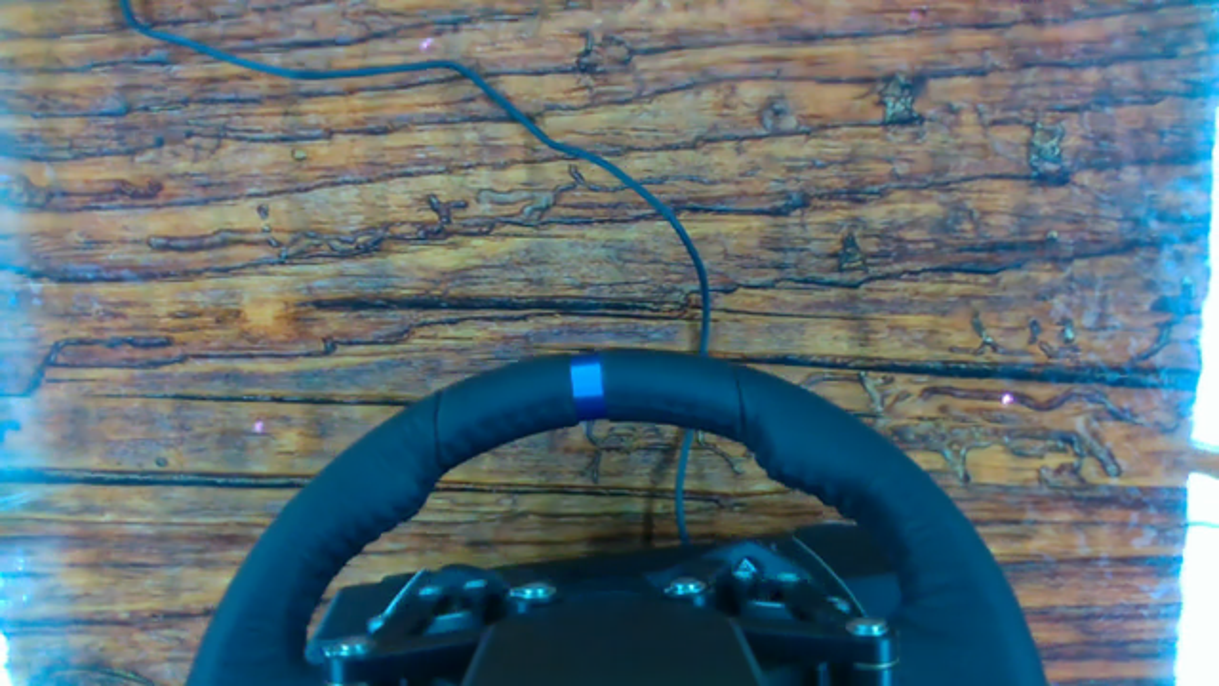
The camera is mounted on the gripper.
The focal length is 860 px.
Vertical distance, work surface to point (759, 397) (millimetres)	103
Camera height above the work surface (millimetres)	426
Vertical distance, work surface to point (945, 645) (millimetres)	170
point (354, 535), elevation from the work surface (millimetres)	120
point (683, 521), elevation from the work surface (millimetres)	17
